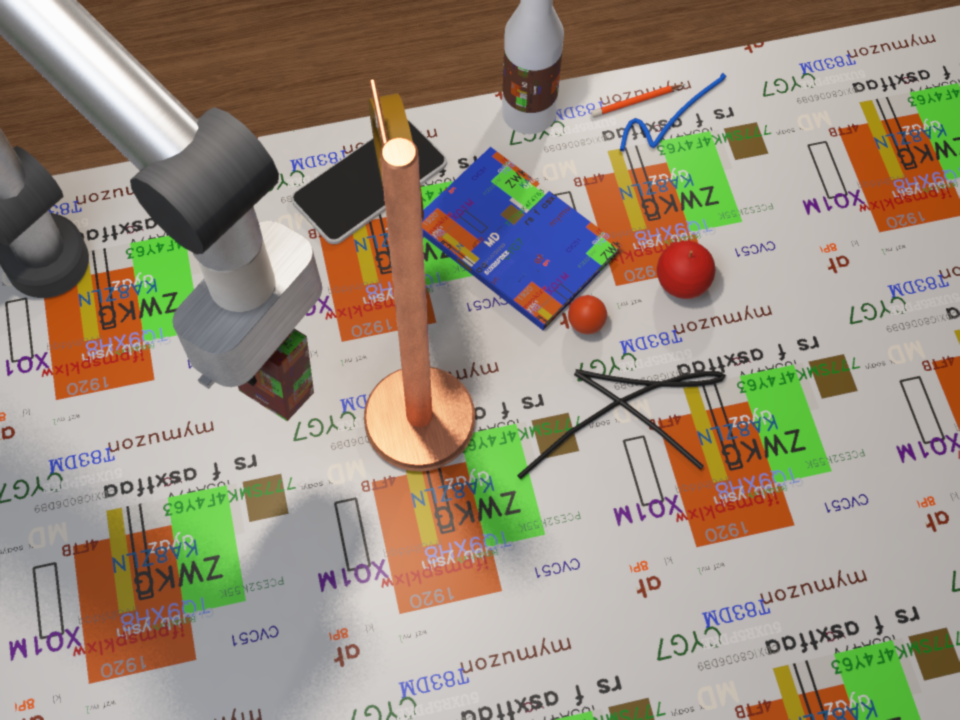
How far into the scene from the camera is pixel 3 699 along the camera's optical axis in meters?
1.291

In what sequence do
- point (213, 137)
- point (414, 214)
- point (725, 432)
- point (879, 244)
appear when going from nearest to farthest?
point (213, 137) < point (414, 214) < point (725, 432) < point (879, 244)

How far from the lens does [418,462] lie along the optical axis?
1.376m

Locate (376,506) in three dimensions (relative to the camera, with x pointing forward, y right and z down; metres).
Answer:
(1.372, -0.100, 0.141)

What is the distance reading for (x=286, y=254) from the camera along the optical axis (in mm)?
1051

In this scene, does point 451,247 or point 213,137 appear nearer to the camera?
point 213,137

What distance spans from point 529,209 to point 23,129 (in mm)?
1127

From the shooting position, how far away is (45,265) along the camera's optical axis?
1438 millimetres

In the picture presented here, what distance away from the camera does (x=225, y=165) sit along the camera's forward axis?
0.900m

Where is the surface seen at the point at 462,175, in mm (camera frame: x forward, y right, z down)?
(1515, -19, -196)

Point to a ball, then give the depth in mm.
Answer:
(587, 314), 1419 mm

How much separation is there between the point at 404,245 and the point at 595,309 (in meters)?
0.395

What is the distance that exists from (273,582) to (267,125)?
3.687 feet

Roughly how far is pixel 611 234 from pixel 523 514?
1.068 ft

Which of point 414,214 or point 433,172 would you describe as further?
point 433,172

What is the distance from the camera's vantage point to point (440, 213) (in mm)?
1495

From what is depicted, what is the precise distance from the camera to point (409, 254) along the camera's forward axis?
42.52 inches

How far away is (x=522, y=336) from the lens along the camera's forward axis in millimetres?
1450
